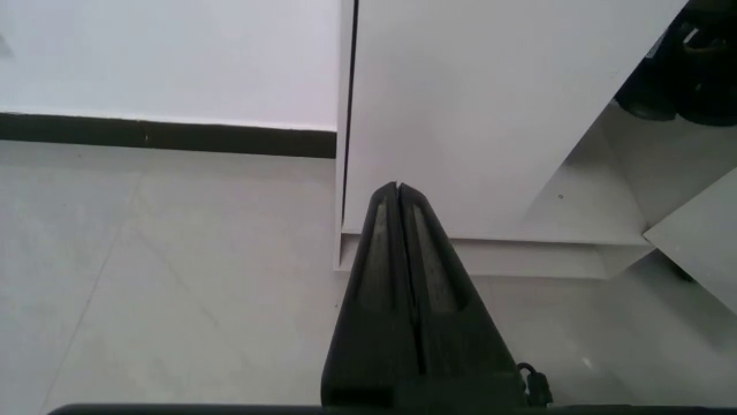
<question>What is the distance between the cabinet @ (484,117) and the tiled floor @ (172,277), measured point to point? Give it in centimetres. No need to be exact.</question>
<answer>About 48 centimetres.</answer>
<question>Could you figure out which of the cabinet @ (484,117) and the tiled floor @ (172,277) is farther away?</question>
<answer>The tiled floor lies farther out.</answer>
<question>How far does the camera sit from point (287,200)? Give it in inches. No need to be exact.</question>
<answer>25 inches.</answer>
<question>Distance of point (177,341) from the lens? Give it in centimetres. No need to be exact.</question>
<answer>I'd say 49 centimetres.</answer>
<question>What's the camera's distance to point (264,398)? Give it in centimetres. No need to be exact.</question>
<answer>About 47 centimetres.</answer>
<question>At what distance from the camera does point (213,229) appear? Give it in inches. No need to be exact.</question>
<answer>The depth is 23 inches.</answer>
